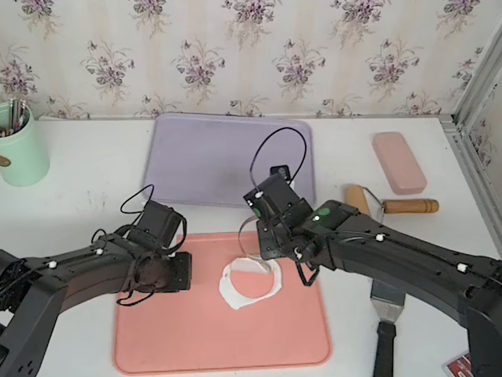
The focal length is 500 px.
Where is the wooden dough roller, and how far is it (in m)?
(390, 204), 1.039 m
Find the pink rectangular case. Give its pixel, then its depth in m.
(403, 172), 1.108 m
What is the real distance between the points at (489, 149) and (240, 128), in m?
0.593
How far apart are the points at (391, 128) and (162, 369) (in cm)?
78.3
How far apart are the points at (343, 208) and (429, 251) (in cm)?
12.9
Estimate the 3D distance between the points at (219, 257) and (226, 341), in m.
0.164
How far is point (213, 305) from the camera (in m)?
0.922
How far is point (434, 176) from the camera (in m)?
1.124
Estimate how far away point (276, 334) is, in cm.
88.7
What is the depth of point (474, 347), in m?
0.484
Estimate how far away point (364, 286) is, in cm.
95.0
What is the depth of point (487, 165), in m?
1.198
